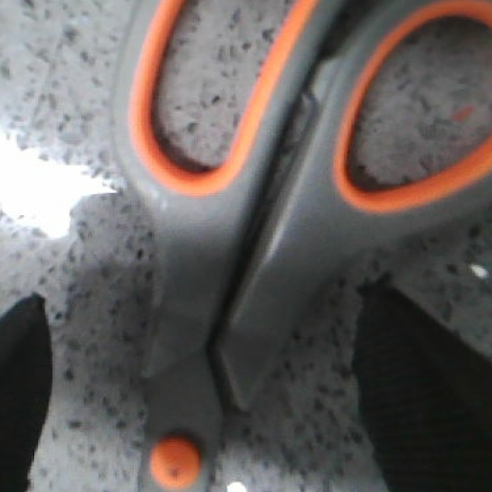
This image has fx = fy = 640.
fingertips to the scissors at (242, 192) ... 0.03 metres.
